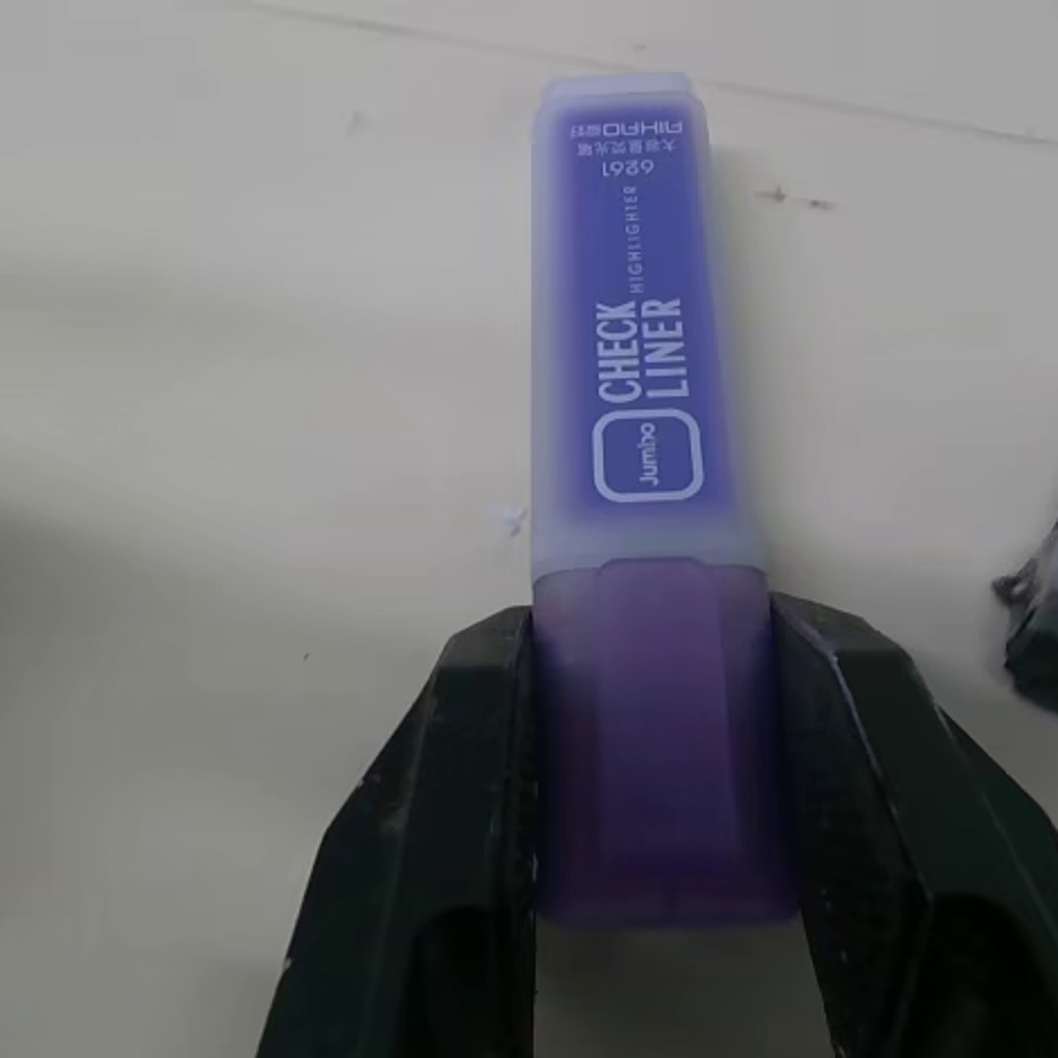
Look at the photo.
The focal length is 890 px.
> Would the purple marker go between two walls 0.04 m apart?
yes
